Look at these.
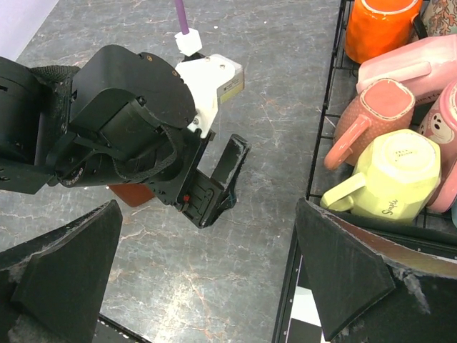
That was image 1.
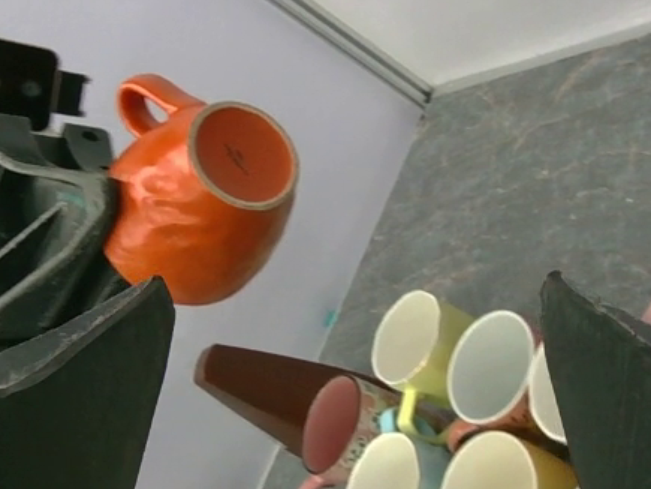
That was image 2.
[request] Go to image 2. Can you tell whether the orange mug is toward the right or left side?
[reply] left
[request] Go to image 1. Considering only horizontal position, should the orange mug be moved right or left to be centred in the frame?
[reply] left
